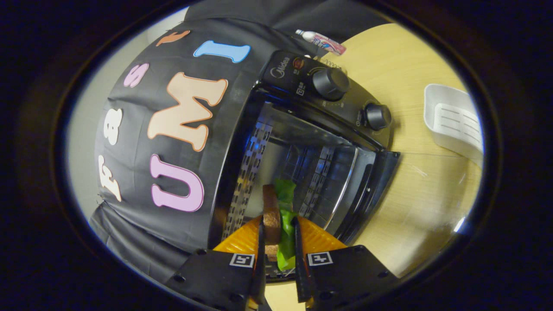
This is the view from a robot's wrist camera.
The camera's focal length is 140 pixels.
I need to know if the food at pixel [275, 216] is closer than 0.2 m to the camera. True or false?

True.

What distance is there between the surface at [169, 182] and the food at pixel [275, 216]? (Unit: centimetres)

64.2 cm.

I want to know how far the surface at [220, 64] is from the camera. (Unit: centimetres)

47.1 cm.

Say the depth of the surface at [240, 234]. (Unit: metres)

0.093 m.

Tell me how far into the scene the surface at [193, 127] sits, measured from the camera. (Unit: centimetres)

49.8 cm.

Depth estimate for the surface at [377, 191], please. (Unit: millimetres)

138 mm.

